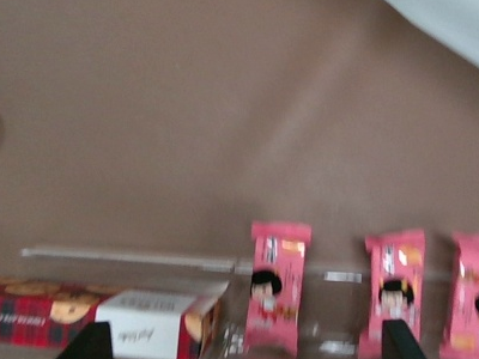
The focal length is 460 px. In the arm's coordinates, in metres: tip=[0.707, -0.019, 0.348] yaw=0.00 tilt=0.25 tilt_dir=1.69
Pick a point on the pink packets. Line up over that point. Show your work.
Pink packets: pixel (278, 287)
Where the gripper would land: (283, 259)
Offset right in the image ≈ -0.005 m
Offset up in the image ≈ -0.026 m
Image right, in the arm's axes = (cos(yaw), sin(yaw)) = (cos(0.00), sin(0.00)) = (1.000, 0.000)
Image up, in the arm's axes = (-sin(yaw), cos(yaw)) = (0.000, 1.000)
Move = offset right × image right + offset up × image up = -0.005 × (1.000, 0.000) + (-0.026) × (0.000, 1.000) = (-0.005, -0.026) m
Goal = tip + move = (0.707, -0.019) + (-0.005, -0.026) = (0.702, -0.045) m
Distance to move = √((-0.005)² + (-0.026)²) = 0.026 m
Lined up already (within 0.02 m)? 0.026 ≥ 0.02, so no
